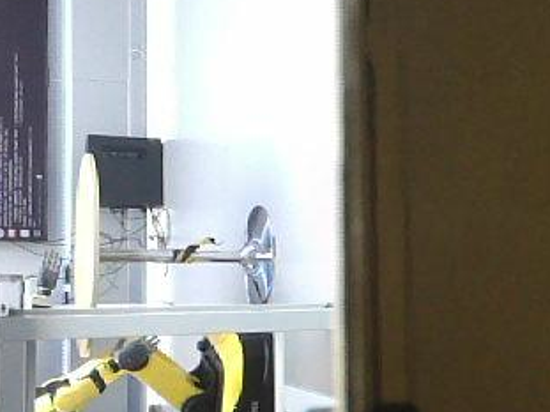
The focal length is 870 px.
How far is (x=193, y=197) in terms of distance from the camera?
3550 millimetres

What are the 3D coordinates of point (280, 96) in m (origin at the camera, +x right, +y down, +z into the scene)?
(0.017, -0.327, 2.628)

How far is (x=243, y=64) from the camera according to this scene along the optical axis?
2.99 metres

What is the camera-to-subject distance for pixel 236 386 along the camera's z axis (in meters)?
2.51

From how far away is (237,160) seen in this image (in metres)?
3.01

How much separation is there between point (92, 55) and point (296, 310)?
297.2cm

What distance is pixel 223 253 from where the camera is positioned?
2.95 meters

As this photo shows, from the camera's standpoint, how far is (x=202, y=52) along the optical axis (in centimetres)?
349.5

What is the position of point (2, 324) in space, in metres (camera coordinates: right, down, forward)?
(-0.420, 0.186, 1.402)

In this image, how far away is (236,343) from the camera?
8.345 ft

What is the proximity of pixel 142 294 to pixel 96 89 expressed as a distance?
1.02 m

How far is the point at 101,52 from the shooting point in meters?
4.31

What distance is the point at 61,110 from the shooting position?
13.952ft

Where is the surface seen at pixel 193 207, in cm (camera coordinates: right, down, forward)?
(-32.3, 0.8, 354.5)
